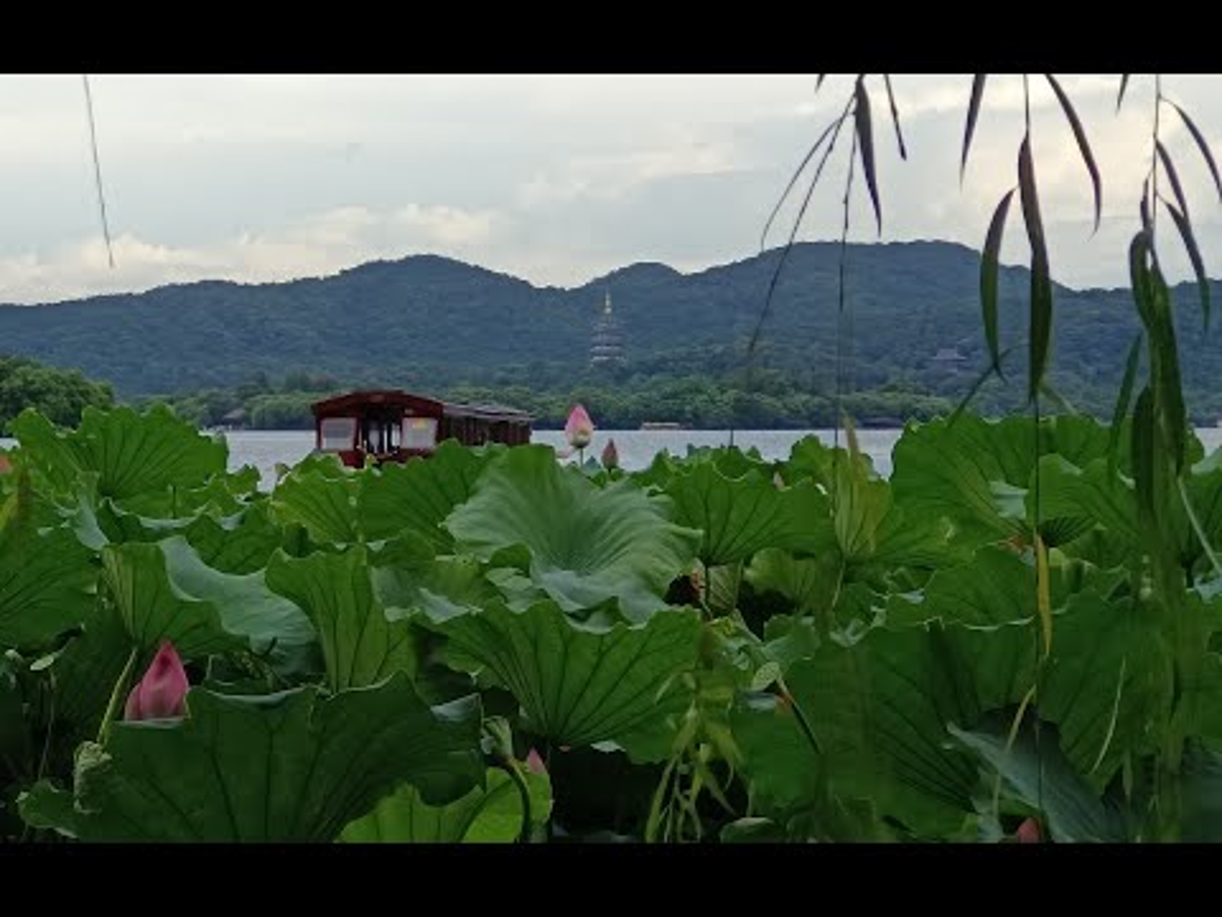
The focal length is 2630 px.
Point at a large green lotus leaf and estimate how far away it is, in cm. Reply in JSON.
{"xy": [271, 767], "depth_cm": 291.2}
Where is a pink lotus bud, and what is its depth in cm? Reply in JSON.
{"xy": [159, 689], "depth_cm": 305.1}
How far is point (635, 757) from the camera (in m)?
3.264
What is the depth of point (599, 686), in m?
3.257
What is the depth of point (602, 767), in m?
3.367
